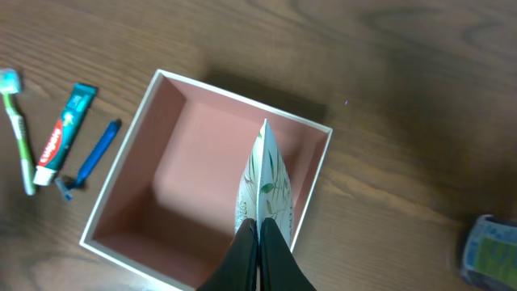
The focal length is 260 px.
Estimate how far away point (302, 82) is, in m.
0.356
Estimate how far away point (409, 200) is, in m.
0.321
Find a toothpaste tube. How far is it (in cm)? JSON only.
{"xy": [83, 93], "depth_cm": 36.4}
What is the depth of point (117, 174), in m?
0.266
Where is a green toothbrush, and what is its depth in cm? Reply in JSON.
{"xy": [27, 166], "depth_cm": 35.2}
